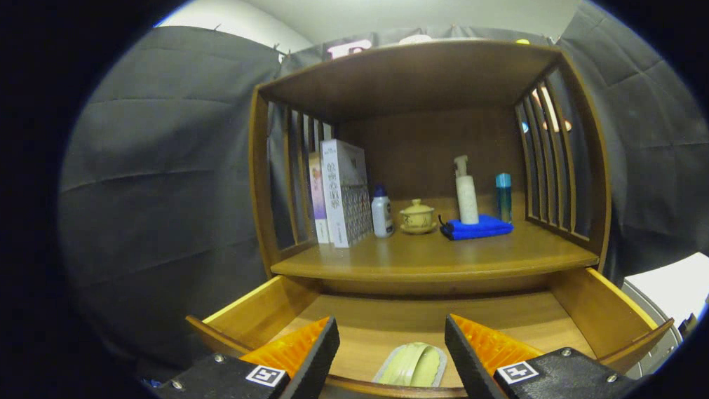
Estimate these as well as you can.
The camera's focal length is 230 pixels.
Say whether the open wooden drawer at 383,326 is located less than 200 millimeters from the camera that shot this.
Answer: Nope
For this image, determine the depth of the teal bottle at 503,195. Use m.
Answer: Approx. 0.439 meters
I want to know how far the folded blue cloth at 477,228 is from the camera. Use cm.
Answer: Approx. 40.1 centimeters
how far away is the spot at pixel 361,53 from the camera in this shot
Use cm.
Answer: Approx. 30.2 centimeters
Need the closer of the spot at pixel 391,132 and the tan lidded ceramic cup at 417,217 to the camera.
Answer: The tan lidded ceramic cup at 417,217
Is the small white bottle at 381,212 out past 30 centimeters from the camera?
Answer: Yep
